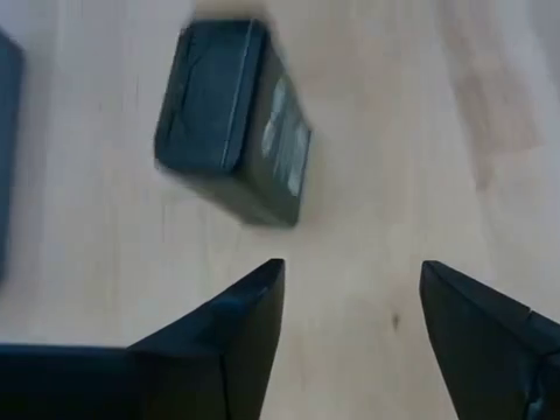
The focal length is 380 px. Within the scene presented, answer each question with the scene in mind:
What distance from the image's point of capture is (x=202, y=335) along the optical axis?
6.6cm

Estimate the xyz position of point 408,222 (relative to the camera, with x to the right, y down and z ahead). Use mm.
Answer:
(62, 6, 177)

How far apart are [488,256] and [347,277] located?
66mm

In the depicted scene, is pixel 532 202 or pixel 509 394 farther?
pixel 532 202

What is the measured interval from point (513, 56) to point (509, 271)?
4.40 inches

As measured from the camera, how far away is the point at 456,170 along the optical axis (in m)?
0.178

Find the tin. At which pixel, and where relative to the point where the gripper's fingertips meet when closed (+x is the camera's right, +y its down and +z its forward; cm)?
(236,120), offset (-3.2, -4.7, 0.8)

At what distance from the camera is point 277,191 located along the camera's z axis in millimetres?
150

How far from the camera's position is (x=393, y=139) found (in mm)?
189

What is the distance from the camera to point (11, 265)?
0.219 metres

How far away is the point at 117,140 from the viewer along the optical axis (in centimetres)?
22.5

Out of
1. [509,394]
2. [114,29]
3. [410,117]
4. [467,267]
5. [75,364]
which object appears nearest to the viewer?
[75,364]

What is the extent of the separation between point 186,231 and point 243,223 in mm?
31

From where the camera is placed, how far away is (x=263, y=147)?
12.9 cm

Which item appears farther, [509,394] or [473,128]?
[473,128]

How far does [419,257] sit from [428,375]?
52 millimetres

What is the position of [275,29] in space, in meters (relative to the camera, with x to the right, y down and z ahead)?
(-0.002, -0.105, 0.221)

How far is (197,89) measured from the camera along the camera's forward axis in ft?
0.394
